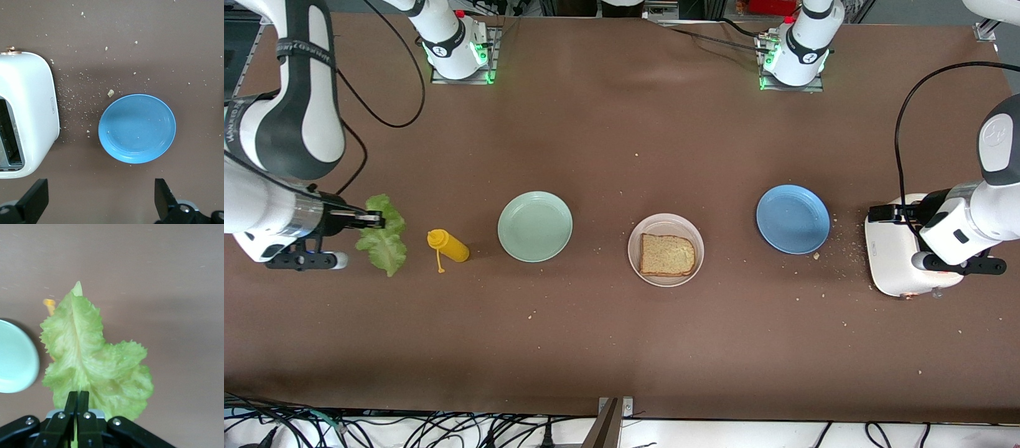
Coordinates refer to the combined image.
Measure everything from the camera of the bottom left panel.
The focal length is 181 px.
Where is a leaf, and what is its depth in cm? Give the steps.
Position in the image: (93, 364)
Endpoints: (49, 354), (146, 349)
Apparent size = sqrt((146 - 49)**2 + (354 - 349)**2) = 97 px
Actual size ~ 9.9 cm
Depth = focal length * actual size / apparent size = 181 * 9.9 / 97 = 18.5 cm
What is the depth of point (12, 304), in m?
0.41
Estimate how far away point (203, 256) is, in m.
0.35
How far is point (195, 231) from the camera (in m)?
0.33
